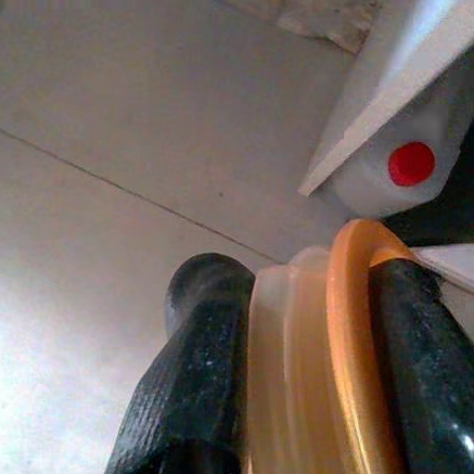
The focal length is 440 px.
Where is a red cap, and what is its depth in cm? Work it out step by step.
Position in the image: (411, 163)
Endpoints: (389, 174), (433, 153)
Apparent size = sqrt((433 - 389)^2 + (174 - 153)^2) = 49 px
Real size ≈ 4.7 cm
Distance from the camera = focal length * real size / apparent size = 440 * 4.7 / 49 = 42.2 cm
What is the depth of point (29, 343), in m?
0.623
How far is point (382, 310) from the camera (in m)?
0.076
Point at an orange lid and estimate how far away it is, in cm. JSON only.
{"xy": [345, 357], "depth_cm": 6.9}
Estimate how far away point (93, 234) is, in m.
0.639
